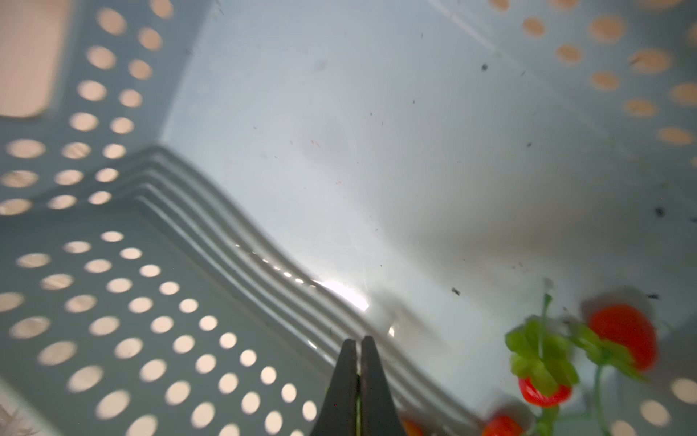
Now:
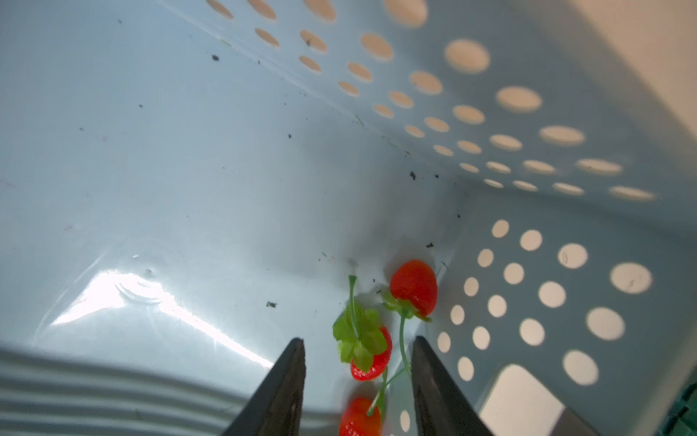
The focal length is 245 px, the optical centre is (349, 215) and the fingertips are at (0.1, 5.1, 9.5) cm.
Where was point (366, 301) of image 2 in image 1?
[551, 327]
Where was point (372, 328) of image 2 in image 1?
[560, 356]
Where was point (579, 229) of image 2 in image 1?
out of view
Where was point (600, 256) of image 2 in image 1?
out of view
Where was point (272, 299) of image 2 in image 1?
[455, 286]
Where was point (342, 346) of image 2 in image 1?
[516, 359]
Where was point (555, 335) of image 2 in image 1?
out of view
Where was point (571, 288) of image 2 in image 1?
out of view
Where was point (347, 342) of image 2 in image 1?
[523, 357]
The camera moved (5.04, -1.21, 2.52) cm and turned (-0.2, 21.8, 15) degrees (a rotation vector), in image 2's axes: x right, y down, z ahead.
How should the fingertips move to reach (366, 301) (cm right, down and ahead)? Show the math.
Match in image 1: (551, 327)
Lens distortion: small
Corrected for the turn = (551, 327) rotated by (0.2, -21.8, -15) degrees = (444, 269)
Shift in x = 444 - 366 = 78 px
Pixels from centre = 444 - 349 = 95 px
Depth = (focal length * move right - pixels from centre * move ahead) / shift = (245 * 5.04 - 95 * 2.52) / 78 = (1234.8 - 239.4) / 78 = 995.4 / 78 = 12.8 cm
Right of the camera: about 0.9 cm
Down from the camera: about 4.2 cm
From the fingertips = (right, down, depth) - fingertips = (0.9, 4.2, 12.8) - (0.1, 5.1, 9.5) = (0.8, -0.9, 3.3) cm
Between the fingers? no
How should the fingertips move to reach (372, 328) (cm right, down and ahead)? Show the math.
Match in image 1: (560, 356)
Lens distortion: small
Corrected for the turn = (560, 356) rotated by (0.2, -21.8, -15) degrees = (454, 289)
Shift in x = 454 - 372 = 82 px
Pixels from centre = 454 - 349 = 105 px
Depth = (focal length * move right - pixels from centre * move ahead) / shift = (245 * 5.04 - 105 * 2.52) / 82 = (1234.8 - 264.6) / 82 = 970.2 / 82 = 11.8 cm
Right of the camera: about 1.1 cm
Down from the camera: about 5.1 cm
From the fingertips = (right, down, depth) - fingertips = (1.1, 5.1, 11.8) - (0.1, 5.1, 9.5) = (1.0, 0.0, 2.3) cm
Between the fingers? no
